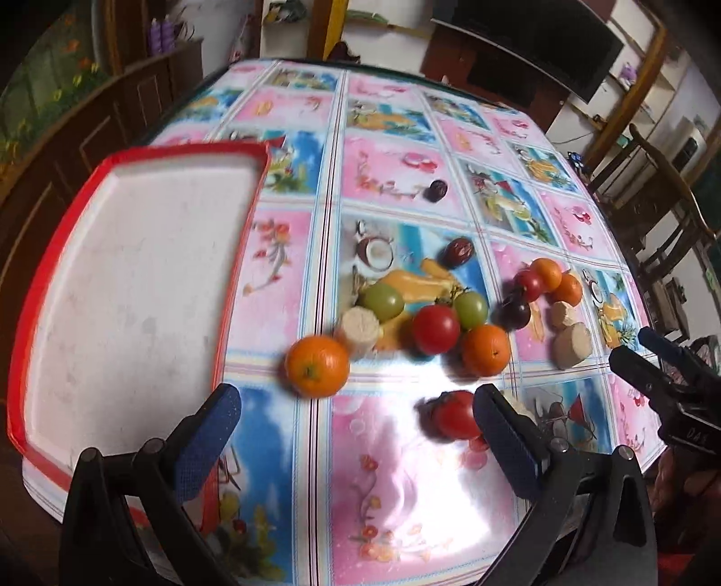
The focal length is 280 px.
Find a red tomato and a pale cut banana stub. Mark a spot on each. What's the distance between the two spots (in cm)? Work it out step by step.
Red tomato: pixel (436, 328), depth ≈ 16.1 cm
Pale cut banana stub: pixel (572, 345), depth ≈ 18.0 cm
Difference across the image ≈ 13.4 cm
Depth difference = 18.0 − 16.1 = 1.9 cm
Straight-line distance = √(difference across the image² + depth difference²) = √(13.4² + 1.9²) = 13.5 cm
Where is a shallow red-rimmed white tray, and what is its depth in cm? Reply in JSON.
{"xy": [153, 349], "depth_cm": 14.2}
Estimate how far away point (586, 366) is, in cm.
20.2
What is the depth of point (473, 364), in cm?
16.3
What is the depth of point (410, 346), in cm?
18.1
